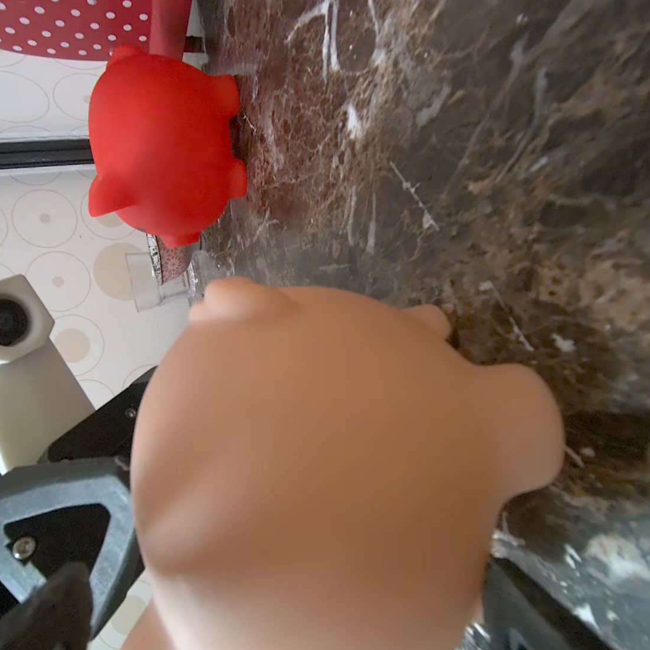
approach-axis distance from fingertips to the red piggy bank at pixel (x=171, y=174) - 229 millimetres
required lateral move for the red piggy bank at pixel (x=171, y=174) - left
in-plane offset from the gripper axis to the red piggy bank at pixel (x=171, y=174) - 80 millimetres left, then 69 millimetres up
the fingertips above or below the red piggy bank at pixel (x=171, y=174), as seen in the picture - below
